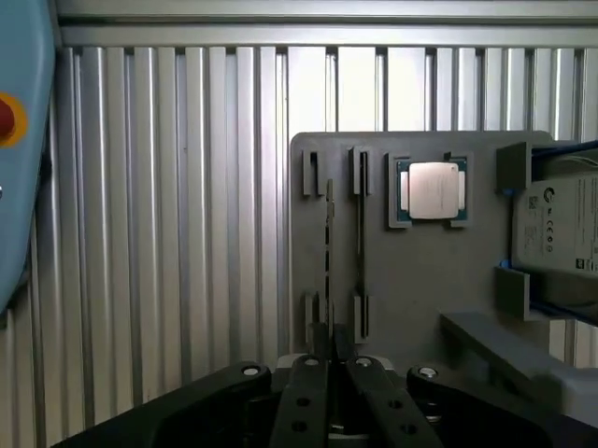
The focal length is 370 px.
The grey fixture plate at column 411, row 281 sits 0.290 m from the camera.
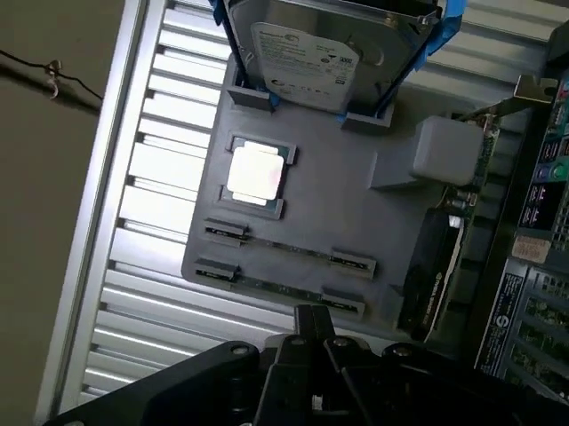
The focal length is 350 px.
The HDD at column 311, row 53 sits 0.198 m from the camera.
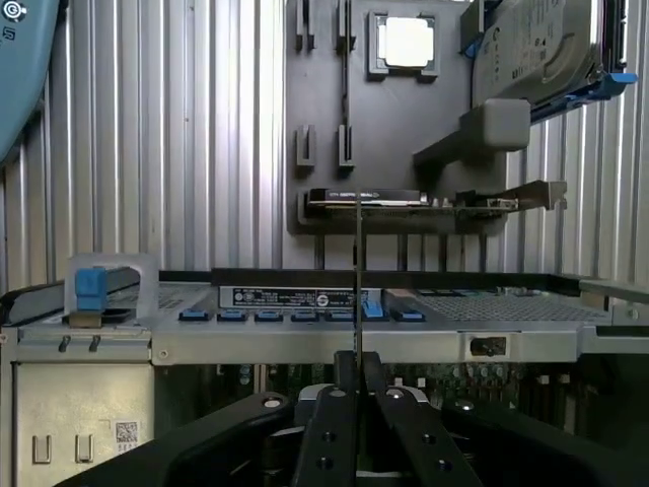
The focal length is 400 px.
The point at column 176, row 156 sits 0.356 m from the camera.
